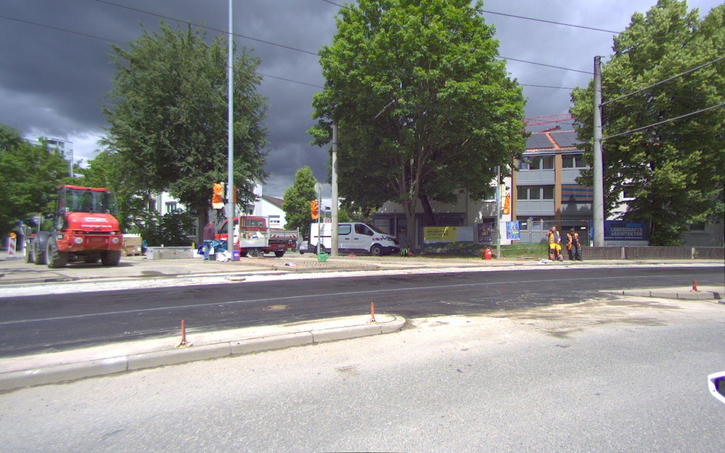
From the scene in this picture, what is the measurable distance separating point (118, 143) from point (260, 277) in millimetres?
26855

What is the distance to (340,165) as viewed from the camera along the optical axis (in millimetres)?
19956

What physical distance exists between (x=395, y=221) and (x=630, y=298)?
29.2 metres

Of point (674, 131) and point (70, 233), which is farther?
point (674, 131)

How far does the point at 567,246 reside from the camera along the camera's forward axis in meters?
17.7

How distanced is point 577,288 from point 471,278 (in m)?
2.59

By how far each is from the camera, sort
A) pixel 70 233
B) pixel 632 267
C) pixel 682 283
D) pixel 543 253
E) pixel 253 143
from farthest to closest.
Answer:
pixel 253 143 > pixel 543 253 > pixel 632 267 > pixel 70 233 > pixel 682 283

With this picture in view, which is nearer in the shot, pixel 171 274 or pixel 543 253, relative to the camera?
pixel 171 274

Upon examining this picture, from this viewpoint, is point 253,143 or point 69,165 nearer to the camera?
point 253,143

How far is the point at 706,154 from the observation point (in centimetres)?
2067

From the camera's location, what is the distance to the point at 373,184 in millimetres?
20285

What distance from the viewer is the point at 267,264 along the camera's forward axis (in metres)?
12.8

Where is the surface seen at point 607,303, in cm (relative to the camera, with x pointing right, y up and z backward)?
(477, -141, -732)

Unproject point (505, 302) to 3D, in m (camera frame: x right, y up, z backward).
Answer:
(2.77, -1.39, -7.33)

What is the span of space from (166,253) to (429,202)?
2444cm

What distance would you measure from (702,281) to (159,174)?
35679 mm

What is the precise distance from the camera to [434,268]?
12.8 metres

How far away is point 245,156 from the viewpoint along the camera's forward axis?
37.0m

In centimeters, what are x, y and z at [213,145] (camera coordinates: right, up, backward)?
(-1313, 700, -3223)

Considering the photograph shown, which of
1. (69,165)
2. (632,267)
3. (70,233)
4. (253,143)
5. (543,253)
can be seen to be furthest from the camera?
(69,165)

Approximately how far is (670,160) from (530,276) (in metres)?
15.9

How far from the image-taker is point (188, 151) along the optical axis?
31.8 metres

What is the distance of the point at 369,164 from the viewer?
19.4 m
